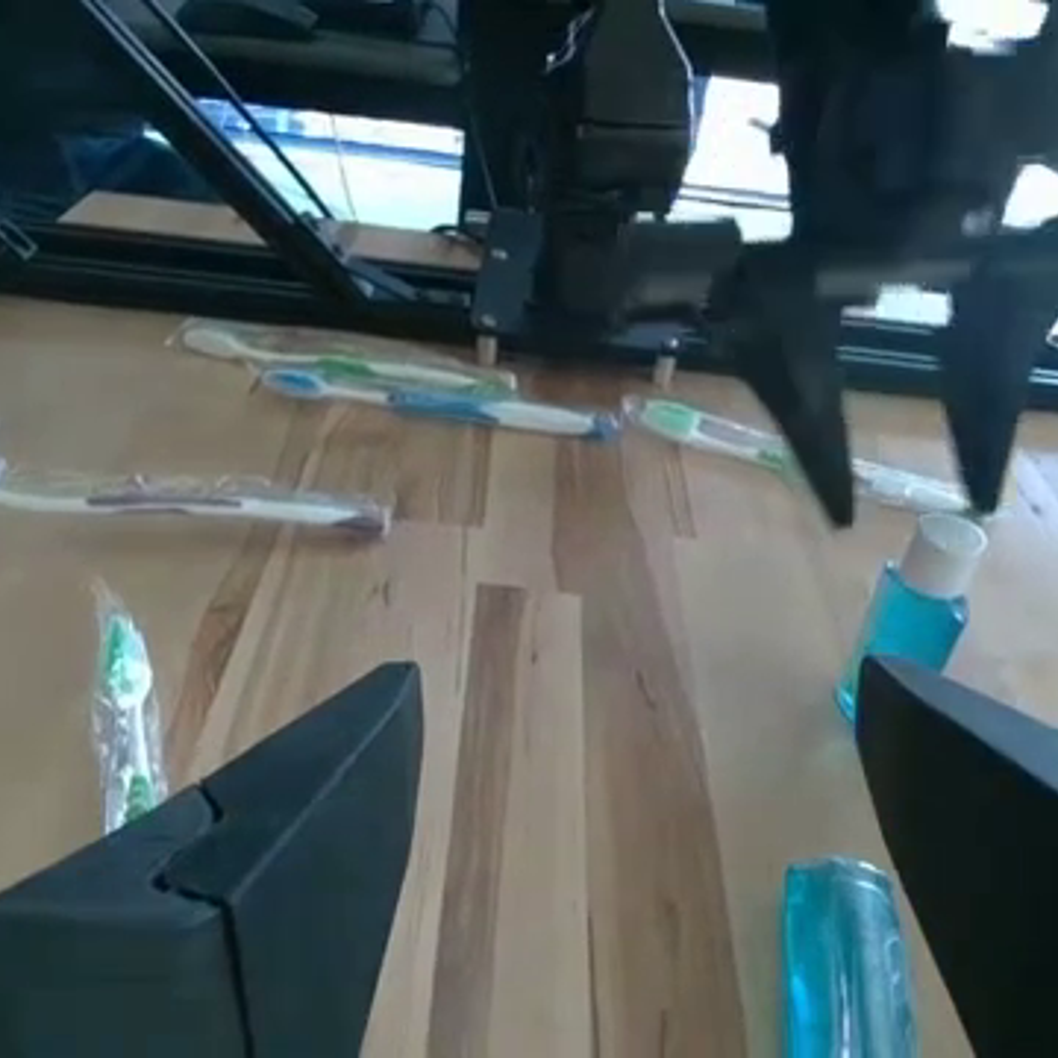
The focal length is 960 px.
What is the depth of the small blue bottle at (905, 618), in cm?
31.7
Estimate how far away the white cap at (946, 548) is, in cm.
32.8
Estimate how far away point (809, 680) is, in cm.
38.4
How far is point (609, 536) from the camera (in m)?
0.446
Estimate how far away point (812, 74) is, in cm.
30.6
